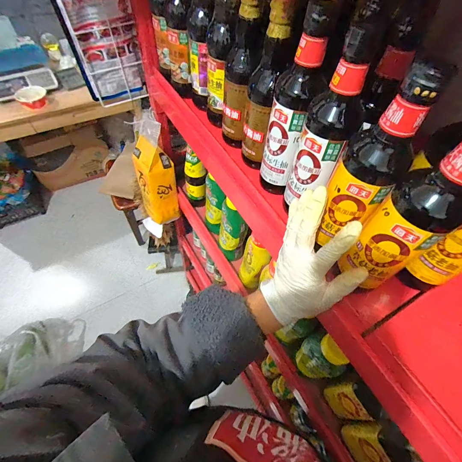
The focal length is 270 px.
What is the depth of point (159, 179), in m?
0.83
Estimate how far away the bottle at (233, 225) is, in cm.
70.5
